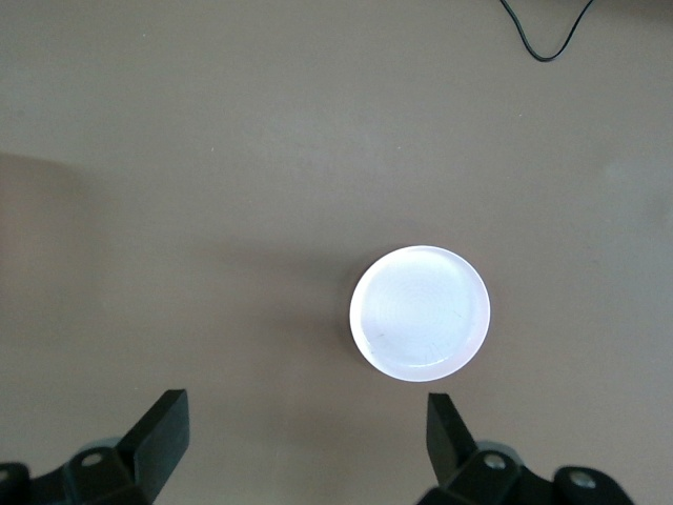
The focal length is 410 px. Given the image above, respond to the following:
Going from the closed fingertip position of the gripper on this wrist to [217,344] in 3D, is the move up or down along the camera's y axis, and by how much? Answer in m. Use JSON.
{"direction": "down", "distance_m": 0.066}

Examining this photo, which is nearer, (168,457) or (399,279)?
(168,457)

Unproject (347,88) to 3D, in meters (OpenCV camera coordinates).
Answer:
(0.011, -0.210, 0.516)

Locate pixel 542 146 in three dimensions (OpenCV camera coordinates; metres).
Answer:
(0.264, -0.140, 0.525)

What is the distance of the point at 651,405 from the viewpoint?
574 mm

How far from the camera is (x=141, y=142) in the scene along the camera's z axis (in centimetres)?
52.5

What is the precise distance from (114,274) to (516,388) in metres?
0.58

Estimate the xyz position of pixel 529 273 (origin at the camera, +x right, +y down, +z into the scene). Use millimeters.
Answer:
(258, 25, 548)

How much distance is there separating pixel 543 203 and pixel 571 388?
0.875 feet

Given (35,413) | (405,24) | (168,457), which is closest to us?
(168,457)

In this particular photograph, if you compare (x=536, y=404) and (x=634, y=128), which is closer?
(x=634, y=128)

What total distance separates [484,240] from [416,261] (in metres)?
0.10

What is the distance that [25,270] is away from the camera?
54.9 cm

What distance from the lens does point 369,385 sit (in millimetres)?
571

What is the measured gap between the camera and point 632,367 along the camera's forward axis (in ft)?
1.86

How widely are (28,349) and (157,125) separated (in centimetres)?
36.3

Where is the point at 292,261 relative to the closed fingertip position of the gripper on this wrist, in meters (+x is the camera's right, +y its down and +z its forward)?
(-0.051, -0.050, 0.383)

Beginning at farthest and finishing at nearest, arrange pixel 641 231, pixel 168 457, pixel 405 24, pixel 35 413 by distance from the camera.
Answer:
pixel 35 413
pixel 641 231
pixel 405 24
pixel 168 457

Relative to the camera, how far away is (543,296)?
0.55 meters

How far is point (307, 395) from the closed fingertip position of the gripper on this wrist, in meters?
0.43

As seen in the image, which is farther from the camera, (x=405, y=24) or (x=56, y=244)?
(x=56, y=244)

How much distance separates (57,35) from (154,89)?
0.14 m

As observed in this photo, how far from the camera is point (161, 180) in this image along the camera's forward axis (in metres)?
0.53

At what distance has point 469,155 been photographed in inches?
20.74

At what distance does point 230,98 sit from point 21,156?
28.7 centimetres

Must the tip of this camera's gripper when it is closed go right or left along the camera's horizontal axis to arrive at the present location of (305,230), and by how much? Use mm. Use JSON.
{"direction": "left", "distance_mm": 34}

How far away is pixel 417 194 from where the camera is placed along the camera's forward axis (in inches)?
21.02
